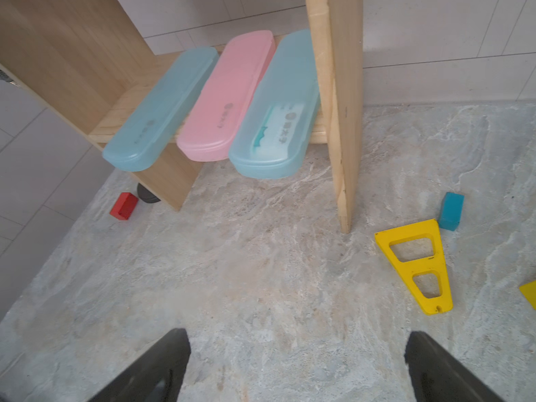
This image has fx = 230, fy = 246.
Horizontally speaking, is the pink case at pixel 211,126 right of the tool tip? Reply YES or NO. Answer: NO.
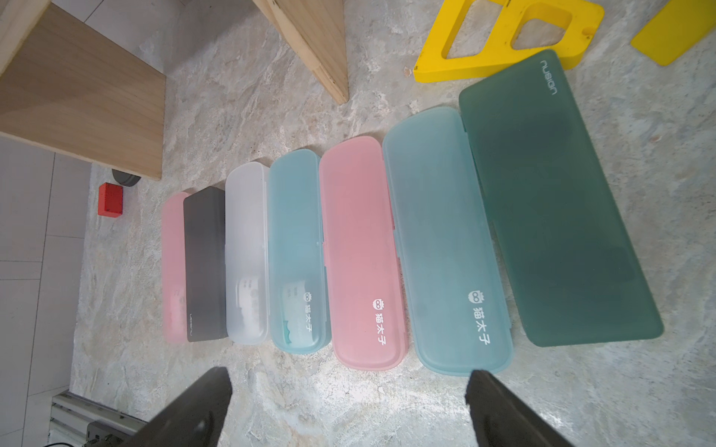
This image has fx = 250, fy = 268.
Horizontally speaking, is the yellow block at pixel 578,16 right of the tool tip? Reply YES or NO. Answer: YES.
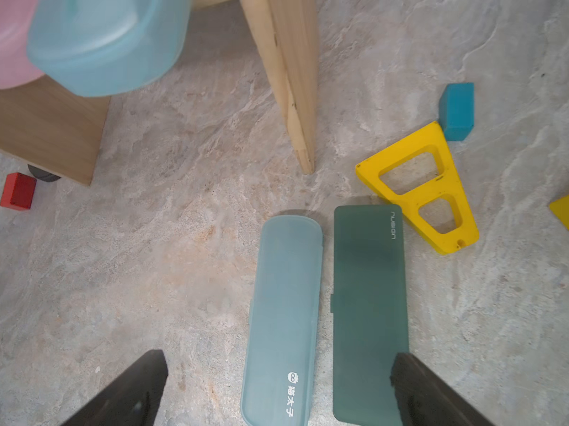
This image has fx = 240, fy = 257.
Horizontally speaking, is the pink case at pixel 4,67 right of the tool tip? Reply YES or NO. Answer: NO.
